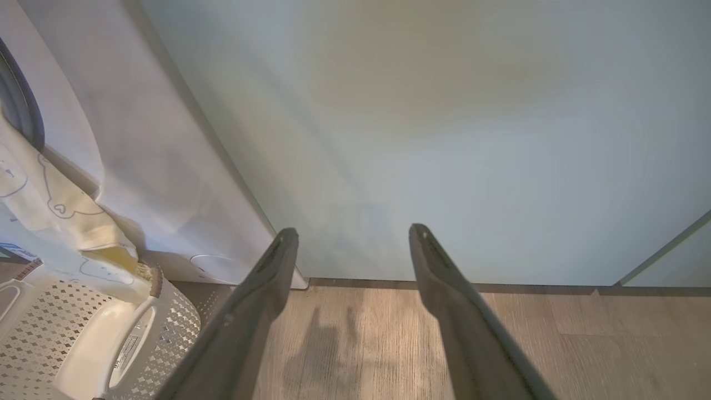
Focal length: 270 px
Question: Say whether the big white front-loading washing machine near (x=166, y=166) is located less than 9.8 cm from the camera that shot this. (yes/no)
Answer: No

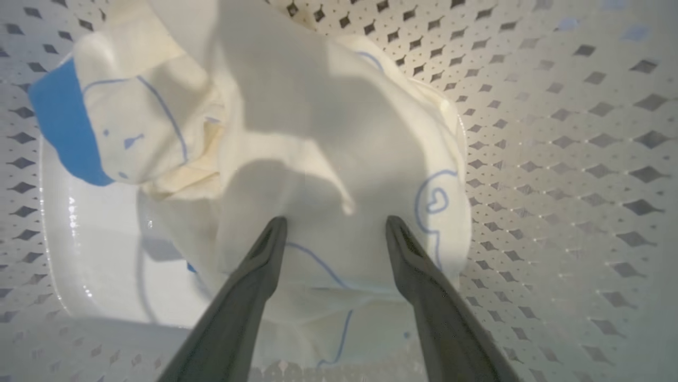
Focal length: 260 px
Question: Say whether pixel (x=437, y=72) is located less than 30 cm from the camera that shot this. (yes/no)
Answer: Yes

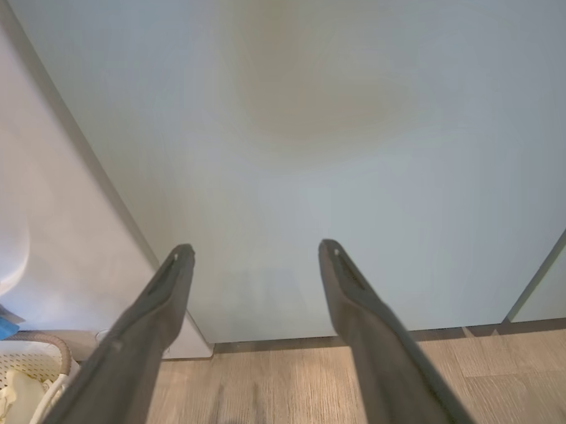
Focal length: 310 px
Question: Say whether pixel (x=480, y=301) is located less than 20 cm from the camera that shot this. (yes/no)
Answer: No

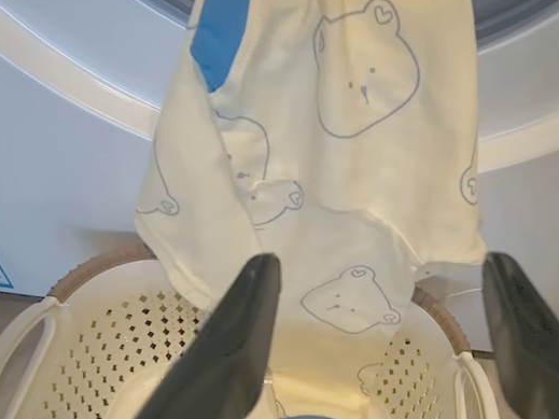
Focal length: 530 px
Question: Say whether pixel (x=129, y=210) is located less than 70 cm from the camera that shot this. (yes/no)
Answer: Yes

